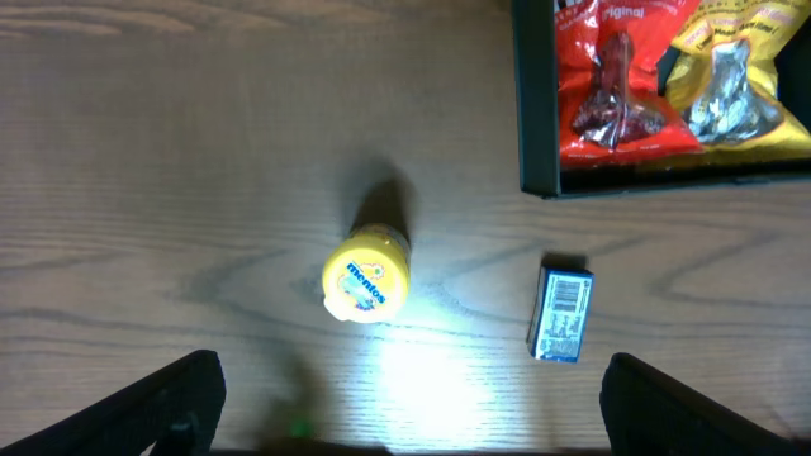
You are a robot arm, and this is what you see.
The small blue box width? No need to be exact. 4 centimetres.
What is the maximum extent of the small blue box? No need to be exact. 8 centimetres.
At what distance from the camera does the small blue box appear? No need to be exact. 33 centimetres.
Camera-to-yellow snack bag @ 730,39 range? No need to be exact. 27 centimetres.
